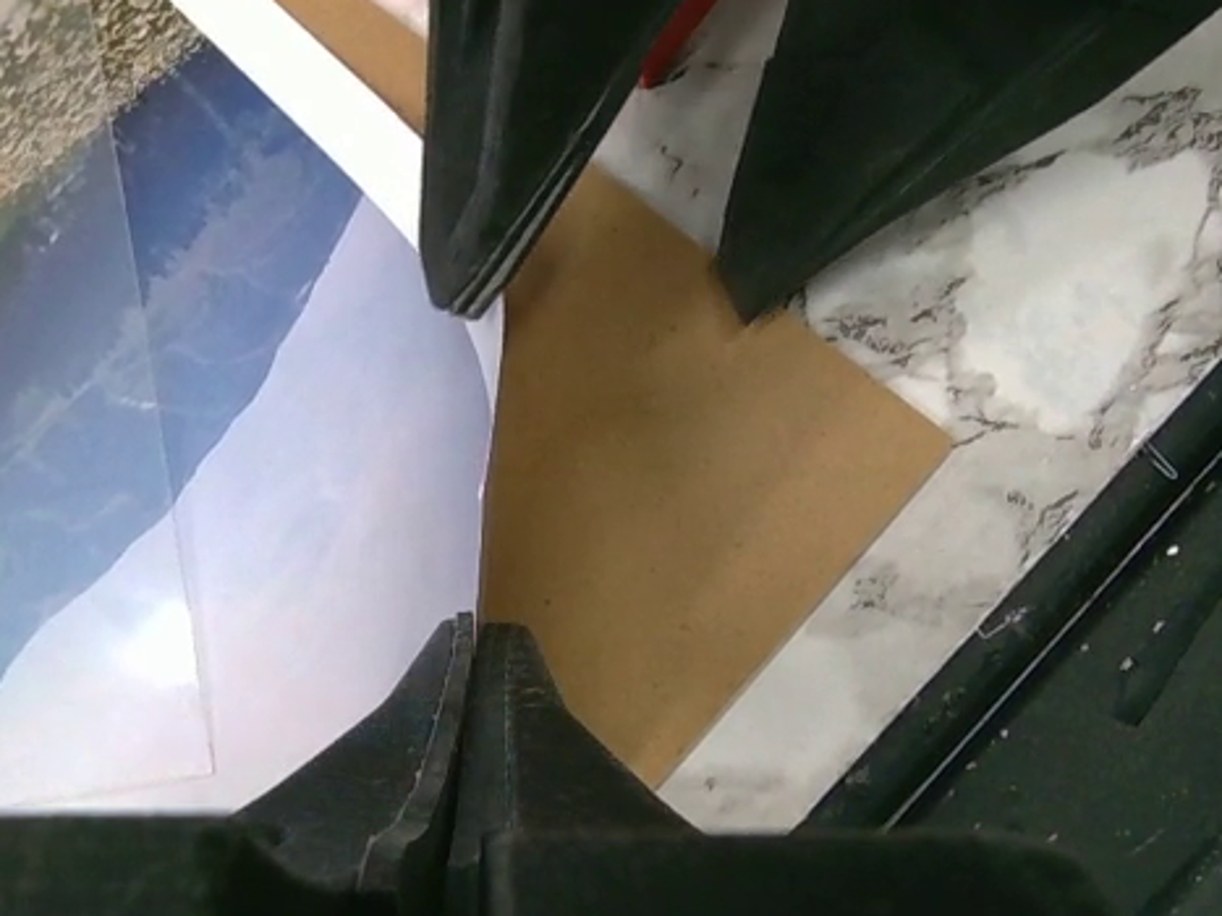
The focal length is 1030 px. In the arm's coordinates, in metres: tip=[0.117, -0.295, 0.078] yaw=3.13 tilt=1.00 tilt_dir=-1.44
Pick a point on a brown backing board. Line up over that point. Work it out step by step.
Brown backing board: pixel (694, 469)
Going straight down, the gripper lands at: (561, 648)
Error right in the image ≈ 0.027 m
Error up in the image ≈ 0.034 m
Image right, in the arm's axes = (cos(yaw), sin(yaw)) = (cos(3.13), sin(3.13)) = (-1.000, 0.012)
Image up, in the arm's axes = (-sin(yaw), cos(yaw)) = (-0.012, -1.000)
Move = error right · image right + error up · image up = 0.027 · (-1.000, 0.012) + 0.034 · (-0.012, -1.000) = (-0.027, -0.034) m
Goal = tip + move = (0.117, -0.295) + (-0.027, -0.034) = (0.090, -0.329) m
Distance to move = √((-0.027)² + (-0.034)²) = 0.043 m
Lined up to begin with (within 0.02 m)? 0.043 ≥ 0.02, so no
